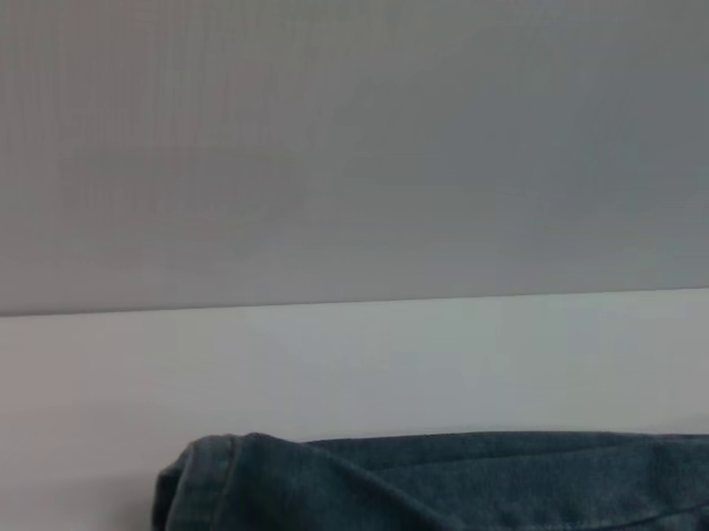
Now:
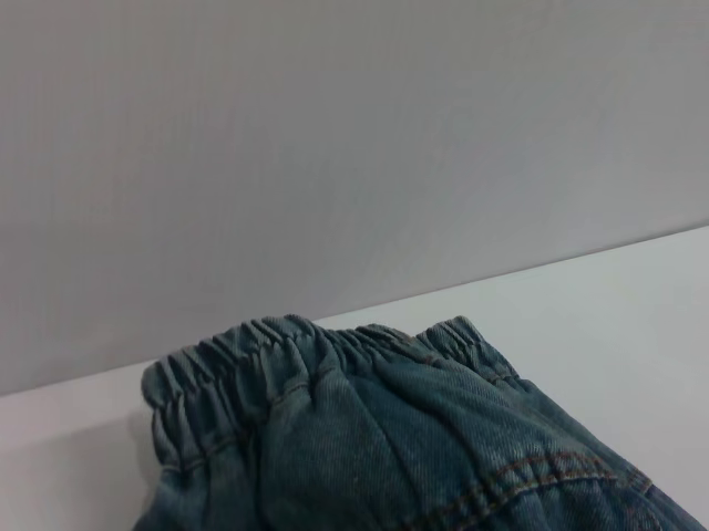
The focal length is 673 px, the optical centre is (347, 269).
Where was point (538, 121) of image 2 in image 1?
out of view
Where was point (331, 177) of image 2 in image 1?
[693, 171]
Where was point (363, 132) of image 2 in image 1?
out of view
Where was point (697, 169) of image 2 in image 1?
out of view
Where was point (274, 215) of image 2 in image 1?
[636, 196]
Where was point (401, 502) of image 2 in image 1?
out of view
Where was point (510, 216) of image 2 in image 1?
out of view
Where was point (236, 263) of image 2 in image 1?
[591, 231]
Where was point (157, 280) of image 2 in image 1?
[533, 233]
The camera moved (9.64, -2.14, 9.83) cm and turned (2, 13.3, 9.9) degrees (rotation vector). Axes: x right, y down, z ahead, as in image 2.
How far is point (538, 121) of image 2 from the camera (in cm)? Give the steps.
Same point in image 1: out of view, so can't triangulate
Estimated depth ≈ 36.8 cm
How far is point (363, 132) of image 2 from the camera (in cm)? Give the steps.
Same point in image 1: out of view, so can't triangulate
Estimated depth ≈ 30.8 cm
